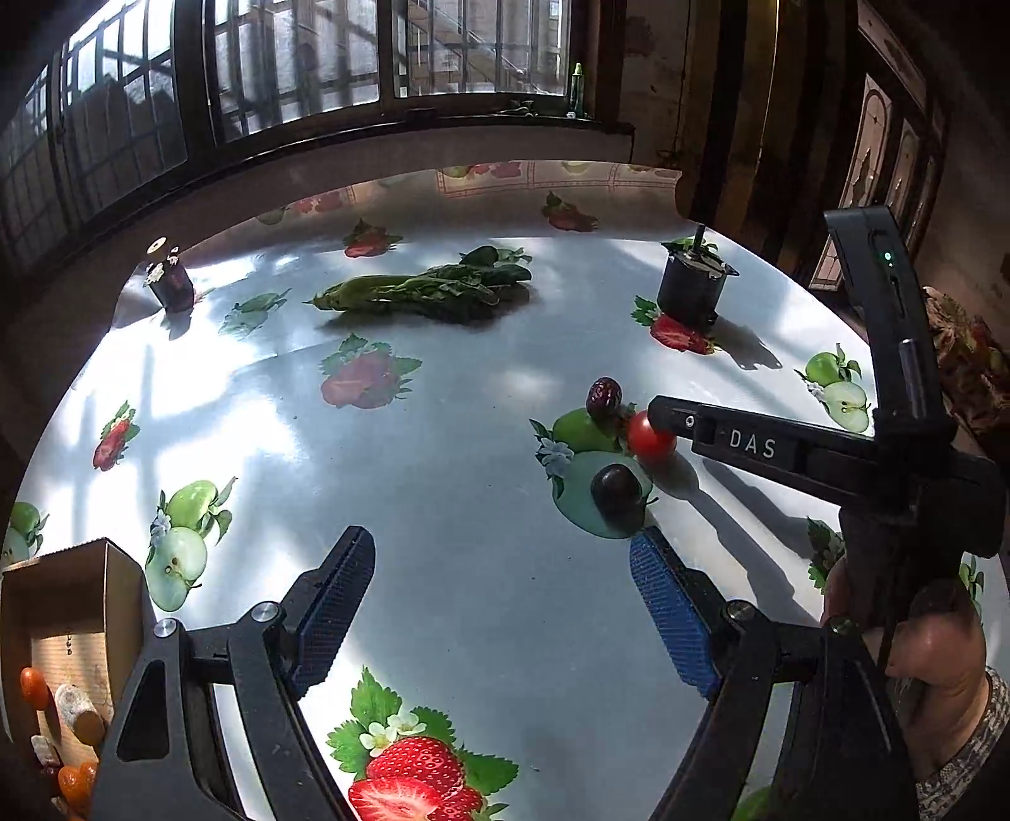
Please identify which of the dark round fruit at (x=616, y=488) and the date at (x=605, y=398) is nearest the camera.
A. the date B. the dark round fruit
B
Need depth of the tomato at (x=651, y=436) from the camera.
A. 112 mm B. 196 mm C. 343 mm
B
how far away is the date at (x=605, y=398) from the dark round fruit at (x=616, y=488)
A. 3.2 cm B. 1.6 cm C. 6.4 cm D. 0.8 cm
C
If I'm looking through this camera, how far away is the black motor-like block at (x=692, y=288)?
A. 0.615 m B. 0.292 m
B
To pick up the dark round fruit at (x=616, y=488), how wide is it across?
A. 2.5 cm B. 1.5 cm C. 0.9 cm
A
